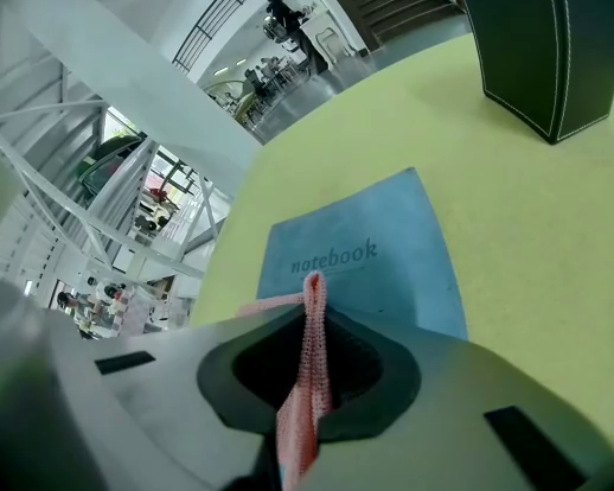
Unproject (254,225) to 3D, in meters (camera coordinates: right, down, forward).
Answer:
(-0.072, -0.026, 0.240)

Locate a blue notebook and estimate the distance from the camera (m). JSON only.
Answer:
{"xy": [365, 256], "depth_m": 0.108}

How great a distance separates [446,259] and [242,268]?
0.20 meters

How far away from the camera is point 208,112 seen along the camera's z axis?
61.3 centimetres

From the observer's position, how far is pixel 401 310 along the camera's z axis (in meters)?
0.08

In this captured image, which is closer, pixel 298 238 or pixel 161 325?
pixel 298 238

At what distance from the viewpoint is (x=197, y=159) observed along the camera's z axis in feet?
2.22

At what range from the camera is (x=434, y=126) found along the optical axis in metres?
0.11

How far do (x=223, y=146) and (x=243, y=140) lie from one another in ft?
0.40

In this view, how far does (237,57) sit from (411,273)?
642.1 cm

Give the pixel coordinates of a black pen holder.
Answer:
(545, 27)

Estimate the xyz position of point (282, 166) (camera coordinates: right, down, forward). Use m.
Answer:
(-0.039, -0.122, 0.262)

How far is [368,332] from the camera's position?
3.03 inches

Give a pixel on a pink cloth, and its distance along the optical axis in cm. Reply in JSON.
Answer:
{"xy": [308, 370], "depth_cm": 9.1}

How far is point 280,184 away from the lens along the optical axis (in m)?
0.24

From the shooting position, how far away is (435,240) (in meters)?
0.08

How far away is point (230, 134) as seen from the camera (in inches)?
27.82

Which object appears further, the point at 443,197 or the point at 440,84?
the point at 440,84

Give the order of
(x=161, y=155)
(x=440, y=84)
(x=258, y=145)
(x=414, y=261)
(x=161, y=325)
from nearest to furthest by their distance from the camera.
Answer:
(x=414, y=261), (x=440, y=84), (x=258, y=145), (x=161, y=325), (x=161, y=155)

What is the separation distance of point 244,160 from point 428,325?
89.7cm
